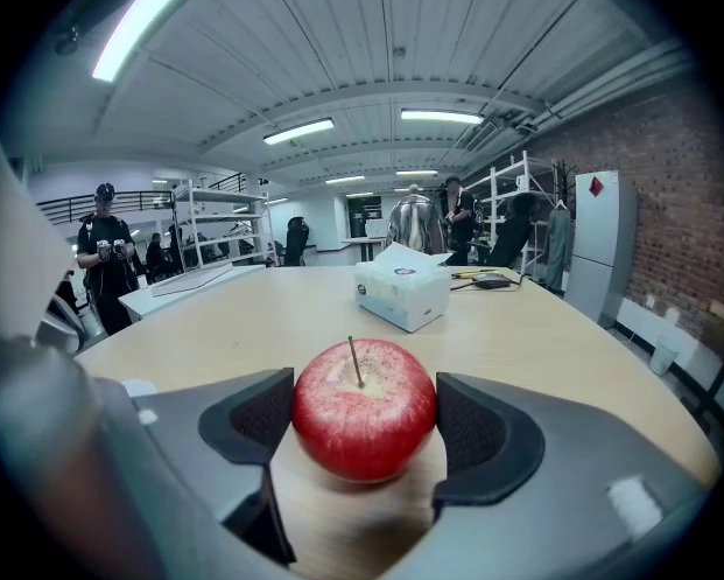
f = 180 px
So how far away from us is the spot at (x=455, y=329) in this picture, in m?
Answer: about 0.227 metres
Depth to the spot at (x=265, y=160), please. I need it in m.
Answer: about 3.302 metres
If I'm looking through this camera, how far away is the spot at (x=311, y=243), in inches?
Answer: about 193.1 inches
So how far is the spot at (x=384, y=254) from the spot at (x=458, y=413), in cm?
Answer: about 28.7 centimetres
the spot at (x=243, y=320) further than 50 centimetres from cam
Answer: no
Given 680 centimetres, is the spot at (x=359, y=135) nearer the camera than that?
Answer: yes
